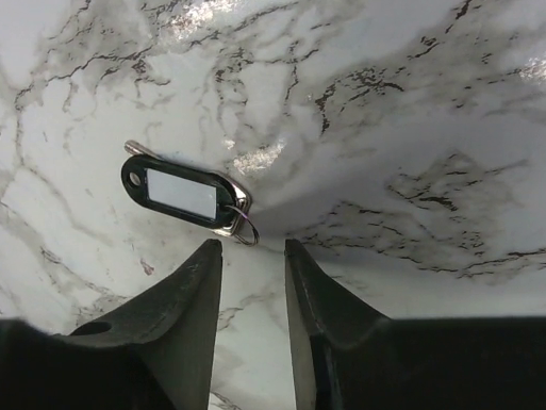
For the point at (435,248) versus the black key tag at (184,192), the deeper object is the black key tag at (184,192).
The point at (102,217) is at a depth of 18.8 centimetres.
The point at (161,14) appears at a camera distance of 12.4 centimetres.
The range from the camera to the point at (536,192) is 10.9 centimetres.
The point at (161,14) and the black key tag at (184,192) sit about 6.0 centimetres from each other.
